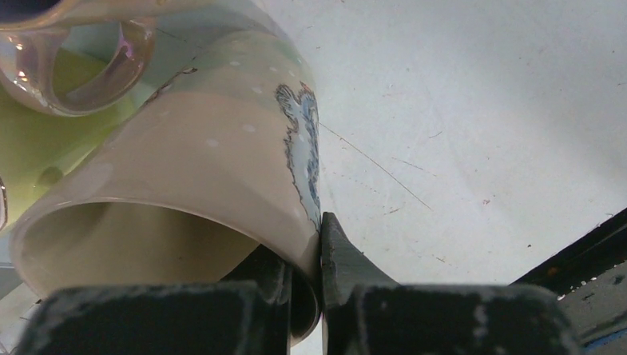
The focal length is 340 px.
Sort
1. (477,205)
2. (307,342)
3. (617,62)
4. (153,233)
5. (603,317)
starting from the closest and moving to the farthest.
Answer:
(153,233) → (617,62) → (477,205) → (603,317) → (307,342)

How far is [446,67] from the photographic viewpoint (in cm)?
19.8

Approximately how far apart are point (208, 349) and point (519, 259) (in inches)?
11.12

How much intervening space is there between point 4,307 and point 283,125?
21.1 cm

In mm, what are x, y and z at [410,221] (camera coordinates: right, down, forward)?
(71, 32, 251)

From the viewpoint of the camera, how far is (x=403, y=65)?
7.88 inches

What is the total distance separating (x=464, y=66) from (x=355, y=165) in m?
0.090

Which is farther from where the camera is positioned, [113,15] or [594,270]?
[594,270]

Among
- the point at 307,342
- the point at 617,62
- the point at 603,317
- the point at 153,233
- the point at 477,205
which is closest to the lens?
the point at 153,233

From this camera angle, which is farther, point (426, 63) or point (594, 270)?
point (594, 270)

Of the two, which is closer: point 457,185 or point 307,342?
point 457,185

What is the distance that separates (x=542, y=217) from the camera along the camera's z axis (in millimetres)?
236

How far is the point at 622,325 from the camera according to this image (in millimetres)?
267

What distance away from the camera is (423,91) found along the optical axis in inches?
8.10

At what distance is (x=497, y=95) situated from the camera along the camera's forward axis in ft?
0.661

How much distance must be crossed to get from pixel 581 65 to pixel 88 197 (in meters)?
0.239

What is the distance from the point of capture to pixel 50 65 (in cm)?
13.1

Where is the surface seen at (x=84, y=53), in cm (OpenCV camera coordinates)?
(-14.5, -7.8, 21.7)

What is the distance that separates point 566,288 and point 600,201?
78mm

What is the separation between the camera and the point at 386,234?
0.260m

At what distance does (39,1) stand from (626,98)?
282mm

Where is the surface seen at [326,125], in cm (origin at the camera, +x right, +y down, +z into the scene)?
(0.8, -3.4, 22.4)

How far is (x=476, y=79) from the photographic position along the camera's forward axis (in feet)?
0.652
